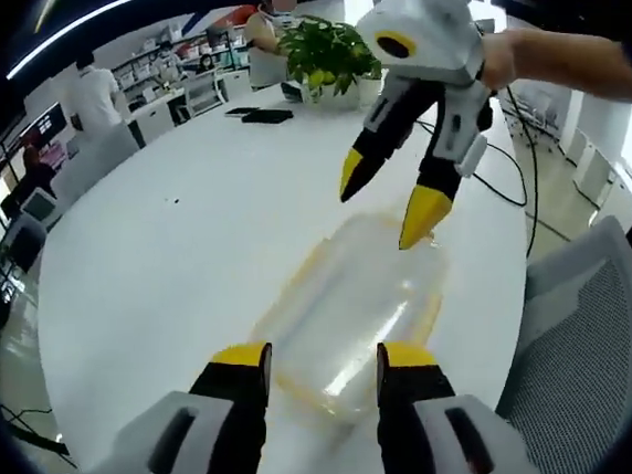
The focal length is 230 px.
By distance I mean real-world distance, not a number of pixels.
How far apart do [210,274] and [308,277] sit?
0.422 ft

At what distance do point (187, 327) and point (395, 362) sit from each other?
0.241 metres

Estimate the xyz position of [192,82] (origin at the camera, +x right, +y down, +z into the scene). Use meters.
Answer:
(-1.527, -1.874, 2.090)

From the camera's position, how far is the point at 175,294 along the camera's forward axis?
0.259 m

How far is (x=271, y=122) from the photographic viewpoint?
2.019 ft

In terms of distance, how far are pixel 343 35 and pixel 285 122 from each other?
1.016 ft

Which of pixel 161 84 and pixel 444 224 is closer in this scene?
pixel 444 224

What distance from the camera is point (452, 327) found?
20.5 centimetres

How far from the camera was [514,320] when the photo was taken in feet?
0.626

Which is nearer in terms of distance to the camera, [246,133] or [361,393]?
[361,393]

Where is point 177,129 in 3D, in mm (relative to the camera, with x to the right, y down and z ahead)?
(-567, -430, 753)

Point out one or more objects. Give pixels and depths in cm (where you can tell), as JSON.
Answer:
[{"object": "clear plastic container", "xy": [356, 305]}, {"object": "white table", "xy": [174, 261], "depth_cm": 29.7}, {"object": "potted plant", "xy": [323, 56], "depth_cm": 50.7}, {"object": "grey mesh chair", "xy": [593, 338]}]

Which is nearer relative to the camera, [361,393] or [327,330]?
[361,393]

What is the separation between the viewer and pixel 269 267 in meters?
0.279

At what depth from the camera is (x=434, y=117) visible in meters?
0.612

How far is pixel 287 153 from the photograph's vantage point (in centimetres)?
47.3

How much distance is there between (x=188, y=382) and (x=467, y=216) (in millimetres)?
438

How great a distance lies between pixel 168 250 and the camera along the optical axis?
31.3 centimetres
